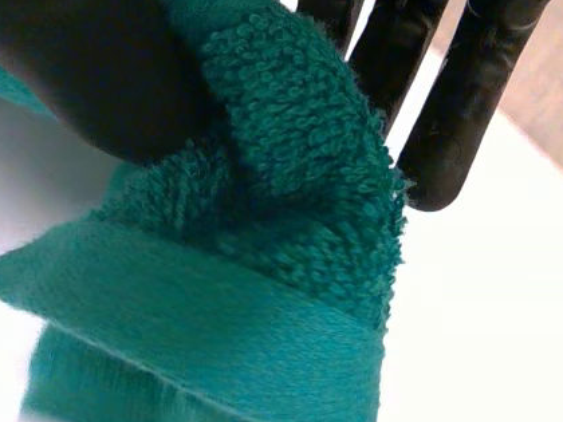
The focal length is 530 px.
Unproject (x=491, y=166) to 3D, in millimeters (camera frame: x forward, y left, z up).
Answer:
(581, -229, 49)

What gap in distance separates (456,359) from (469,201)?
0.172 m

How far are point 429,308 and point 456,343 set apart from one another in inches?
1.22

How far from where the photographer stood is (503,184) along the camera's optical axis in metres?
0.572

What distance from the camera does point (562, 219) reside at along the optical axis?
1.950ft

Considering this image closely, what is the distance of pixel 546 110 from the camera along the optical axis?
673 mm

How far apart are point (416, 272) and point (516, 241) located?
153 millimetres

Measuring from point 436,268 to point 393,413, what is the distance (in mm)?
128

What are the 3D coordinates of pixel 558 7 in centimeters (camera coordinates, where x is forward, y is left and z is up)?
(62.4, -32.8, 24.2)

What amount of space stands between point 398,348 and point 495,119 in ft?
1.321

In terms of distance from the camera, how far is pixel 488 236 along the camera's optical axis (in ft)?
1.591

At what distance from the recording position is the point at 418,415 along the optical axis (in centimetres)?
35.1

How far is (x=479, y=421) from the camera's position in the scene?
36.5 centimetres

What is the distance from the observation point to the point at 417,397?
35.8cm

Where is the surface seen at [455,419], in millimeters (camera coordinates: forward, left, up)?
(360, -116, -140)

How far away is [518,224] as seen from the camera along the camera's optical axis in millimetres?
526

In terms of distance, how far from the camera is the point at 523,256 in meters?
0.497

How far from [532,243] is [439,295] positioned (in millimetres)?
170
